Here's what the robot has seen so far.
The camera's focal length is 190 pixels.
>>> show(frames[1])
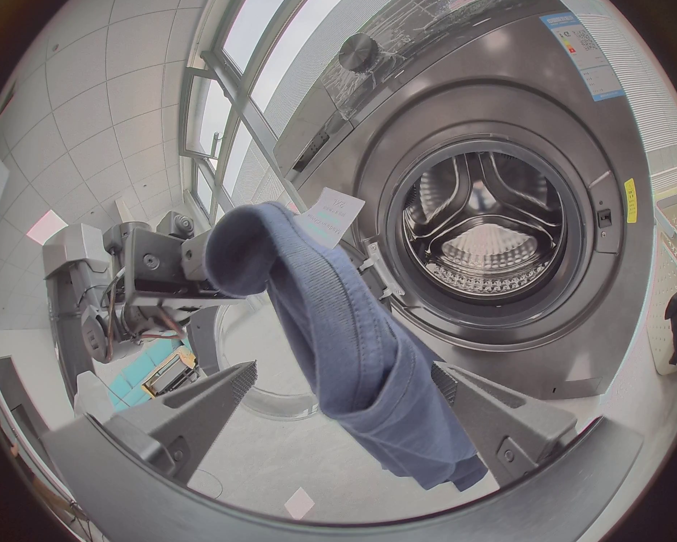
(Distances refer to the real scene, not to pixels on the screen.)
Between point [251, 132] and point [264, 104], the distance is 11.3 inches.
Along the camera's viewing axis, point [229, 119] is 54.6 inches out.
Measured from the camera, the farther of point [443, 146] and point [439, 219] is point [439, 219].
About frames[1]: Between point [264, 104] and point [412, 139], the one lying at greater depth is point [264, 104].
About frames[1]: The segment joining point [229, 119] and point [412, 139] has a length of 83.9 inches.
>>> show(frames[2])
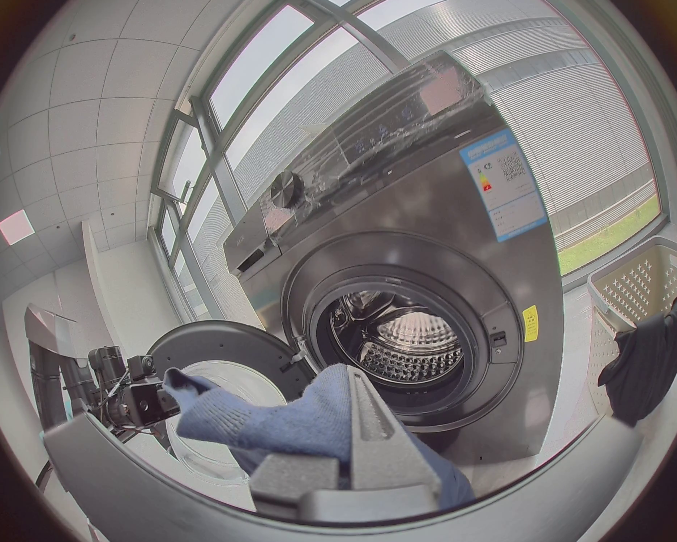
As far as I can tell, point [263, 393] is 13.3 inches from the camera.
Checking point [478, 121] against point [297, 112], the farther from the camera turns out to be point [297, 112].
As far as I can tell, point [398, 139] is 7.0 inches from the camera.
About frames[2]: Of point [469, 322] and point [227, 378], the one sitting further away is point [227, 378].
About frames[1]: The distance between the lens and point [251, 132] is 47.6 inches.
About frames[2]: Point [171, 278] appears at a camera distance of 112.1 inches.
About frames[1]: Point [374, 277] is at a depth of 14.4 inches.
